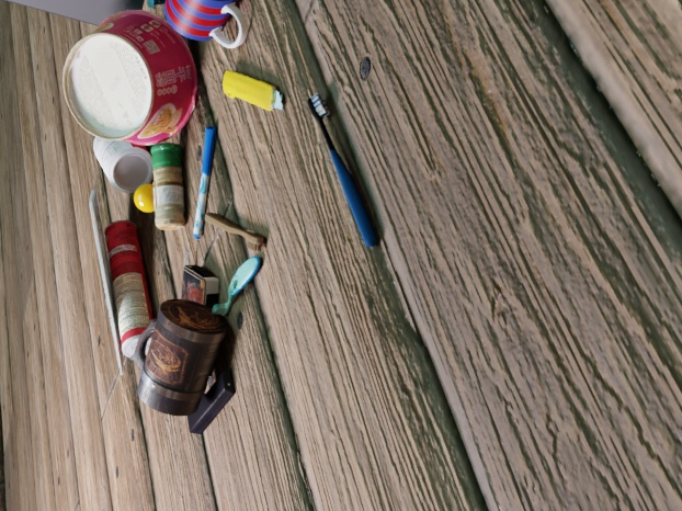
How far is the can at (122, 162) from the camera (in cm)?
149.7
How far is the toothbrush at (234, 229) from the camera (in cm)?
110.8
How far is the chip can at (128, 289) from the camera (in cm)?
147.2
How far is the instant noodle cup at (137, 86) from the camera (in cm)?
128.3
